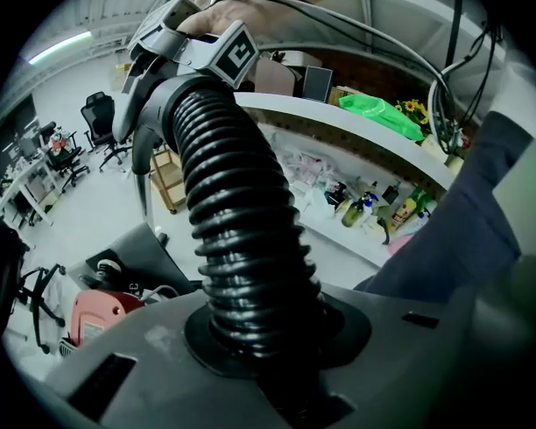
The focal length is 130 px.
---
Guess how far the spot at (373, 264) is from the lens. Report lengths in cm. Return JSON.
{"answer_cm": 62}
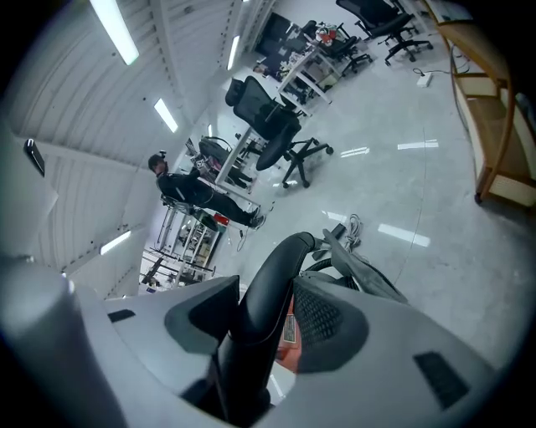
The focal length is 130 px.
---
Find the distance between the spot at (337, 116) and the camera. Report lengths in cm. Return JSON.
{"answer_cm": 116}
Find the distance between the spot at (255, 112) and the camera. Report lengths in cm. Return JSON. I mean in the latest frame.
{"answer_cm": 107}
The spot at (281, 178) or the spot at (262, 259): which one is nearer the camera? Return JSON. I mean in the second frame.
{"answer": "spot at (262, 259)"}
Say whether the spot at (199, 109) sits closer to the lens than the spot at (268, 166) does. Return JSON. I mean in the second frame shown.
{"answer": false}
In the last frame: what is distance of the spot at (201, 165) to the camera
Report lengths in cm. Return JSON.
{"answer_cm": 135}
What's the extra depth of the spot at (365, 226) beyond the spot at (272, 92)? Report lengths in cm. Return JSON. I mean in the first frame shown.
{"answer_cm": 18}
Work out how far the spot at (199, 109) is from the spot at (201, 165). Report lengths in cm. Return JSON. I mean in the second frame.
{"answer_cm": 375}
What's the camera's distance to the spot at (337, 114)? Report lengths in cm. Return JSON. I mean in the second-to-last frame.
{"answer_cm": 29}
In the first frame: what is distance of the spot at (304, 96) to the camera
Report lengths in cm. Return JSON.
{"answer_cm": 35}
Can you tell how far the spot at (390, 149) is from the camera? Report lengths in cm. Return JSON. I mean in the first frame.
{"answer_cm": 24}
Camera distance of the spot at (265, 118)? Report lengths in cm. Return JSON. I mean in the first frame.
{"answer_cm": 106}
